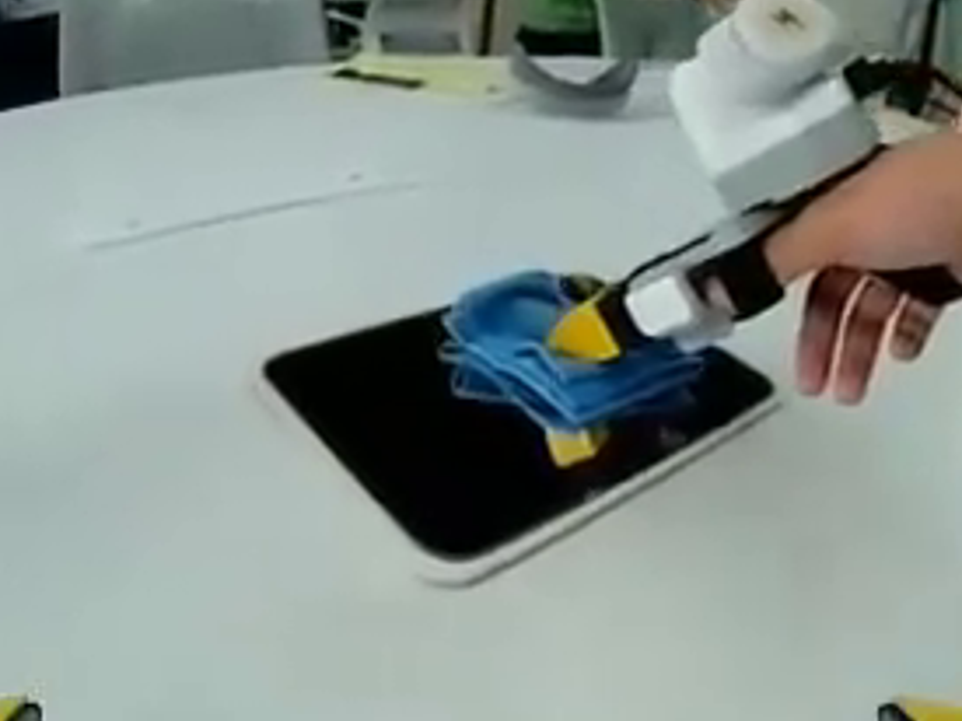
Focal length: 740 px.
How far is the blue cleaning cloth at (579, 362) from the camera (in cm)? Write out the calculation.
True size ~ 12.7 cm
Edges: (450, 316), (686, 401)
Apparent size = sqrt((686 - 450)**2 + (401 - 316)**2) = 251 px
Distance from the camera = focal length * true size / apparent size = 740 * 12.7 / 251 = 37.4 cm
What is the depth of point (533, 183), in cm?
64.3
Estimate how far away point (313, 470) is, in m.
0.30
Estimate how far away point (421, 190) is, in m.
0.60
